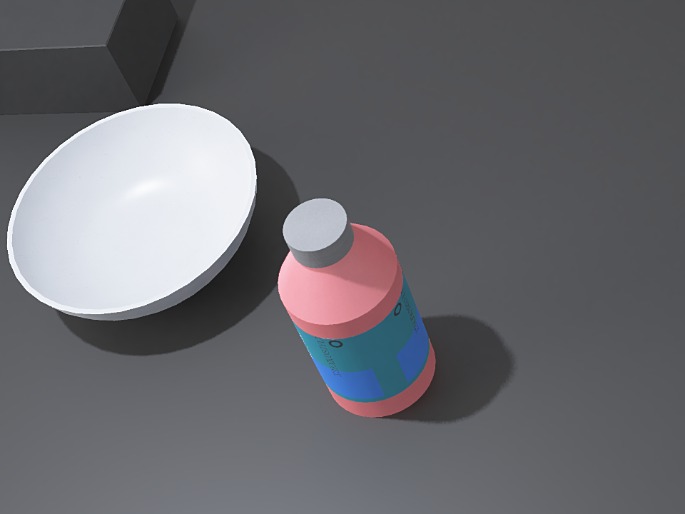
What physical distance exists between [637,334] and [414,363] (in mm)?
113

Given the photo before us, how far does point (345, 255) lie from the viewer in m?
0.614

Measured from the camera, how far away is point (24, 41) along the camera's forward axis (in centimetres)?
84.9

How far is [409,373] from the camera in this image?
0.671m

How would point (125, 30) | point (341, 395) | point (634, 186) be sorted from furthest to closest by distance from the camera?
1. point (125, 30)
2. point (634, 186)
3. point (341, 395)

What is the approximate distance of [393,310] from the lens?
635mm

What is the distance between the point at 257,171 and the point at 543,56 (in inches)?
7.23

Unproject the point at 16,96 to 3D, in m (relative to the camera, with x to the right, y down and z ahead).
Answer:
(-0.214, -0.105, 0.886)

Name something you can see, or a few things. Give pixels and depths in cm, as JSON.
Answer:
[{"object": "bowl", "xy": [133, 213], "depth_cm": 81.4}]

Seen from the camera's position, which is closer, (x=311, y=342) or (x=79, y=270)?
(x=311, y=342)

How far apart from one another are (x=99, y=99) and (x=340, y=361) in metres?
0.310

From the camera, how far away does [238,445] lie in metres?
0.701

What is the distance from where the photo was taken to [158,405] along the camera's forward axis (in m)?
0.730

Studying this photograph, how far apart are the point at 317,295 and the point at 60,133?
1.074 ft

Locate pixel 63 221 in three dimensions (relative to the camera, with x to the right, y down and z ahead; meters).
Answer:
(-0.167, -0.021, 0.807)

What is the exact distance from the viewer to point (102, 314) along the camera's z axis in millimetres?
722

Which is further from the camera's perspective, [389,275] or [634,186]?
[634,186]

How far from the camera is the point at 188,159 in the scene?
81.2 cm
